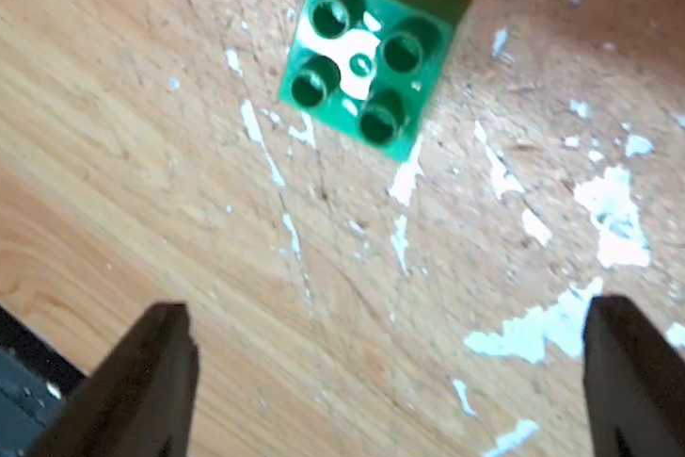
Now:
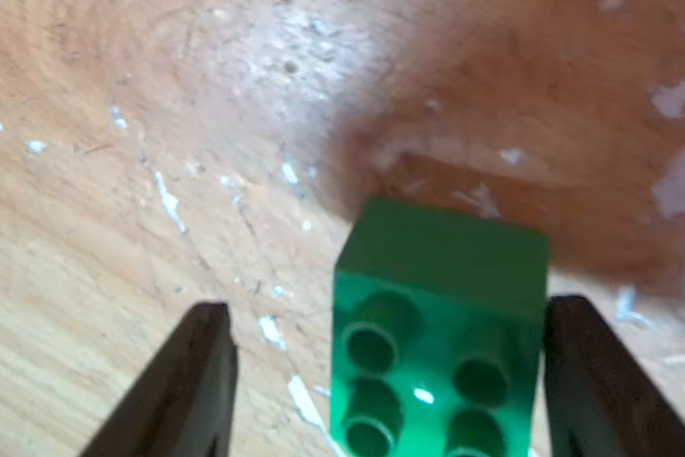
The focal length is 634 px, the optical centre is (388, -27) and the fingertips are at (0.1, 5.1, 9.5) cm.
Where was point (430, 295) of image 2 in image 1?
out of view
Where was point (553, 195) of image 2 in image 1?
out of view
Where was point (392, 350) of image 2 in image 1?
[344, 23]
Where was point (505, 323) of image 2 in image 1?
[424, 22]
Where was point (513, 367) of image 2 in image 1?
[425, 50]
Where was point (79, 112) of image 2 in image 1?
out of view
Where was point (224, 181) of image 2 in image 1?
out of view
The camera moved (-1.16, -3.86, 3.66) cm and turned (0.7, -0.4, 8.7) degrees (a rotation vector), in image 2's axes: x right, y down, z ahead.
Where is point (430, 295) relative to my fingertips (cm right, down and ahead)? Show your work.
Match in image 1: out of view, so can't triangulate
Depth: about 9.3 cm
Right of the camera: about 0.6 cm
Down from the camera: about 4.4 cm
From the fingertips = (right, down, depth) - fingertips = (0.6, 4.4, 9.3) - (0.1, 5.1, 9.5) = (0.5, -0.7, -0.2) cm
If I closed now, would that point be between the fingertips? yes
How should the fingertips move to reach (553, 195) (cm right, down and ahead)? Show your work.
Match in image 1: out of view, so can't triangulate
Depth: about 10.4 cm
Right of the camera: about 2.7 cm
Down from the camera: about 3.4 cm
From the fingertips = (right, down, depth) - fingertips = (2.7, 3.4, 10.4) - (0.1, 5.1, 9.5) = (2.6, -1.7, 0.9) cm
If I closed now, would that point be between the fingertips? no
